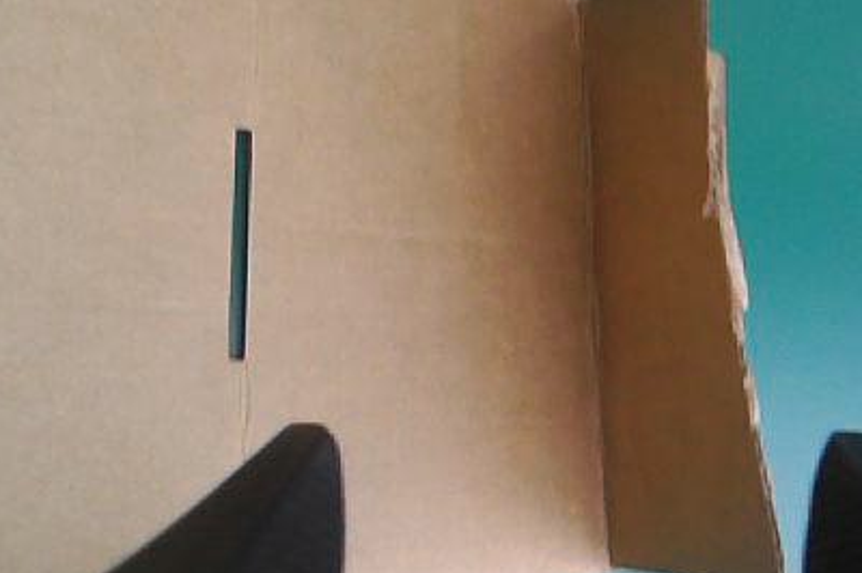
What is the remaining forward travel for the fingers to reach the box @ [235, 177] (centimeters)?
Looks like 14.9 cm.
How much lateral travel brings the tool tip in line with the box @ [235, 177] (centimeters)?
Approximately 8.4 cm to the left.
